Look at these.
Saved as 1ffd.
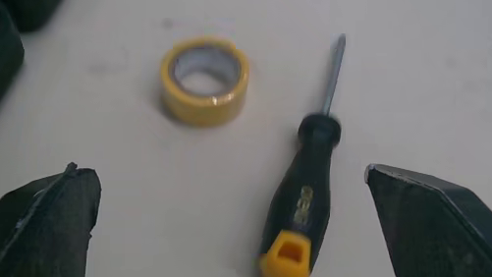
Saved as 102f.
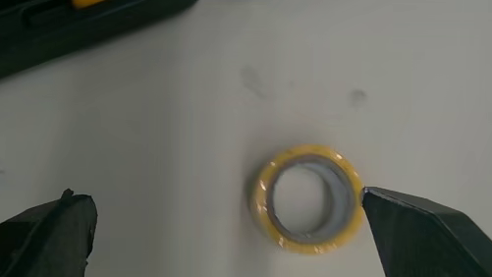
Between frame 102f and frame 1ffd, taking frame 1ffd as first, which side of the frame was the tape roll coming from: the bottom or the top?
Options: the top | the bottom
the top
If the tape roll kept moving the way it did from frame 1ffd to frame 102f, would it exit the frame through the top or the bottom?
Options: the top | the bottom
the bottom
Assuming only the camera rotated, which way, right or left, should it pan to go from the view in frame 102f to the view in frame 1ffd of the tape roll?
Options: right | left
right
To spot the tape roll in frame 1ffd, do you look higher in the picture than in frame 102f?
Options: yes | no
yes
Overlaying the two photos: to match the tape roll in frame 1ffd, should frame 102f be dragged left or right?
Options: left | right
left
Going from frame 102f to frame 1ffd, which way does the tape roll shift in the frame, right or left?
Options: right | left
left
